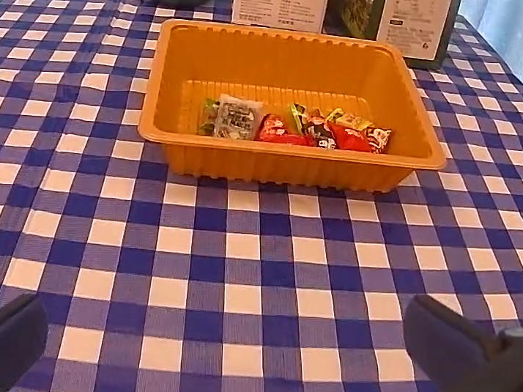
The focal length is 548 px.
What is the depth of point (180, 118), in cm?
57.1
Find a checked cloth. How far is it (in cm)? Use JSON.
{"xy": [211, 259], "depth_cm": 43.5}
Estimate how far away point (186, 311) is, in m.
0.394
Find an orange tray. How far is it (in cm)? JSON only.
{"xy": [417, 113], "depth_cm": 52.1}
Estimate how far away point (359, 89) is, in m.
0.633
